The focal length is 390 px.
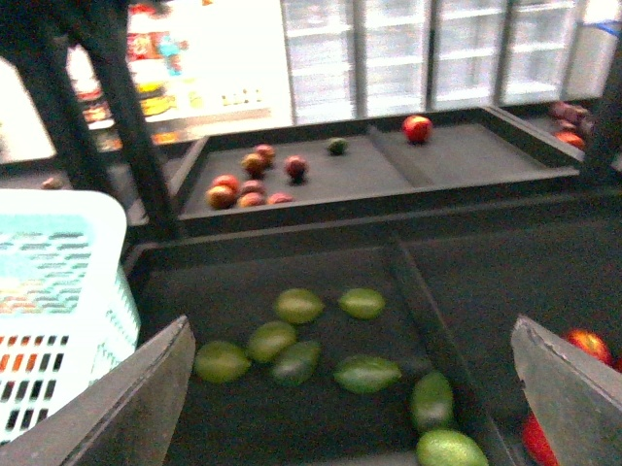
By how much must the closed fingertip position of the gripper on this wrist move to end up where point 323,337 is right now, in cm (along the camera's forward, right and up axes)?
(57.0, 1.3, -15.0)

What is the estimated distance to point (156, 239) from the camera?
3.090ft

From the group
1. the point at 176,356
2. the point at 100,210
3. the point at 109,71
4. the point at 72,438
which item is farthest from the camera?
the point at 109,71

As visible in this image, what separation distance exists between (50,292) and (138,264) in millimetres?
480

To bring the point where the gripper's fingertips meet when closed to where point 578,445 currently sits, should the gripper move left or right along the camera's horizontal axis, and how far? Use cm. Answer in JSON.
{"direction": "right", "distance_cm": 4.7}

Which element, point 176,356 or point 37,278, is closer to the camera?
point 176,356

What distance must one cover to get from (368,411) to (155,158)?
2.190 ft

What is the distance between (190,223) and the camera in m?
0.939

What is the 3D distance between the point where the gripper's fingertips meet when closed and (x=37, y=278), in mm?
391

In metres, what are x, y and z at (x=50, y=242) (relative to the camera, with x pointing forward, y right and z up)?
(0.337, -0.229, -0.004)

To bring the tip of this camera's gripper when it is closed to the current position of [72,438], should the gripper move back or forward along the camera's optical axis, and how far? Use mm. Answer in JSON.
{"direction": "back", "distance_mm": 37}

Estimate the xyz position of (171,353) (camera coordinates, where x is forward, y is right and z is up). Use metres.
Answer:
(0.089, -0.032, -0.027)

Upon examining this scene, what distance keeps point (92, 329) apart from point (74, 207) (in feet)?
0.332

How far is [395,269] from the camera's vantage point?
2.663ft

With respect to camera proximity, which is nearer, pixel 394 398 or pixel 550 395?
pixel 550 395

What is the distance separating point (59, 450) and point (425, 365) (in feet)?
1.977

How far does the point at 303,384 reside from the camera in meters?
0.591

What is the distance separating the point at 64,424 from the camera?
61mm

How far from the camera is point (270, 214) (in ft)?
3.049

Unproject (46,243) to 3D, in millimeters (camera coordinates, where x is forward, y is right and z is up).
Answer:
(336, -233, -5)

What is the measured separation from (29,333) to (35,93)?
522 millimetres

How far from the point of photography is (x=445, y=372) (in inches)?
22.09

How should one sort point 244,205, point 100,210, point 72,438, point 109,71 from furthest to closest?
point 244,205, point 109,71, point 100,210, point 72,438

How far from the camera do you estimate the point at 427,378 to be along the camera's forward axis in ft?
1.820

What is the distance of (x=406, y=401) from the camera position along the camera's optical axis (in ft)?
1.792

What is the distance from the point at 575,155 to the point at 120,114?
115.6cm
